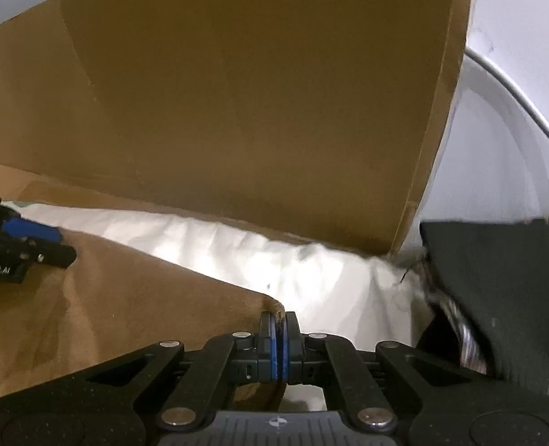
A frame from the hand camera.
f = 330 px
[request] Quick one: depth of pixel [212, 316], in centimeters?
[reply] 17.6 centimetres
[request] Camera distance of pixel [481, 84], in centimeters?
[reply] 15.0 centimetres
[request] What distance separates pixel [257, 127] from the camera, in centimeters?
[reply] 19.2 centimetres
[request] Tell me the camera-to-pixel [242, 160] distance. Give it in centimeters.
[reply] 22.3 centimetres
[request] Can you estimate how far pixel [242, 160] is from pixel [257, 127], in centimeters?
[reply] 3.6 centimetres
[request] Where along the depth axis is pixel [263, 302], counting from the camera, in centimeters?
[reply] 17.9 centimetres
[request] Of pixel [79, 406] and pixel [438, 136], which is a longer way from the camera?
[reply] Pixel [438, 136]
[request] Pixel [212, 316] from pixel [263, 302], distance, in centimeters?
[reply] 3.0 centimetres
